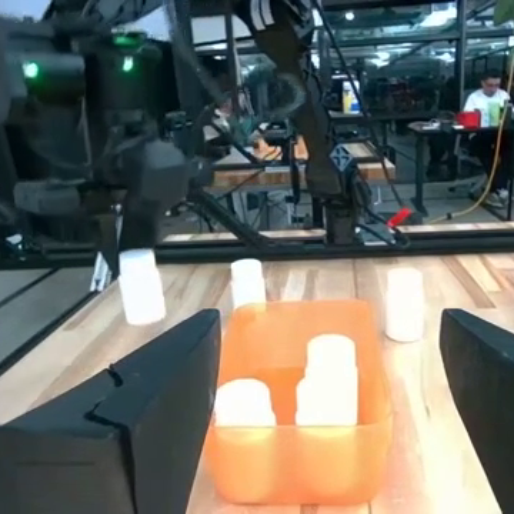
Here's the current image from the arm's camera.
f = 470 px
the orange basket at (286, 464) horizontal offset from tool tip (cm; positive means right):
-1.7
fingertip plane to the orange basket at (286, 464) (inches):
5.0
